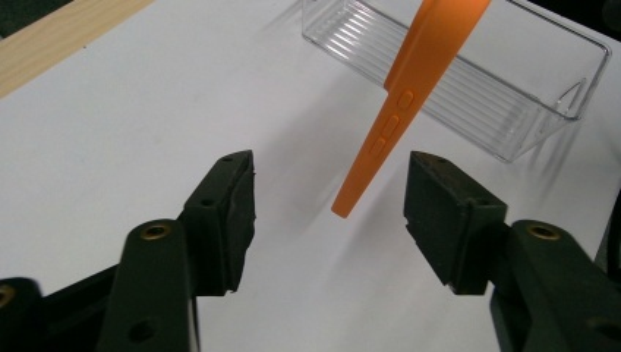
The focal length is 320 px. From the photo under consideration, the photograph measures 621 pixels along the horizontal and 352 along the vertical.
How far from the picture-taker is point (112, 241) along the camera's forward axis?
0.800 feet

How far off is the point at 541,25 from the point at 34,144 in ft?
1.803

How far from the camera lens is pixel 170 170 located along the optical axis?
0.892ft

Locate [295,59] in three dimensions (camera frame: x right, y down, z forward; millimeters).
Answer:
(-15, -122, 334)

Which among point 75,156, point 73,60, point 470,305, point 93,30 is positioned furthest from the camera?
point 93,30

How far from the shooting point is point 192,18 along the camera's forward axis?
350 millimetres

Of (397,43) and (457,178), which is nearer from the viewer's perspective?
(457,178)

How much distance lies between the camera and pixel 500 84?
13.11 inches

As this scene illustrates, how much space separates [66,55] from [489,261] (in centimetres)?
43.5

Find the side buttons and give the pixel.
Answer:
(391, 121)

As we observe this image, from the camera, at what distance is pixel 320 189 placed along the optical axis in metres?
0.273

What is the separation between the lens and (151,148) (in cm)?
28.0

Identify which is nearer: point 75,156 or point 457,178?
point 457,178

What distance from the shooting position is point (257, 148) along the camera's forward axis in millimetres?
287

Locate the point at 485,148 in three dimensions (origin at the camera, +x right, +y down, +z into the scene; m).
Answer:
(0.169, -0.025, 0.301)

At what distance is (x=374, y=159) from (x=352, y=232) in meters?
0.136

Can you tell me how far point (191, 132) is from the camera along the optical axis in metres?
0.289
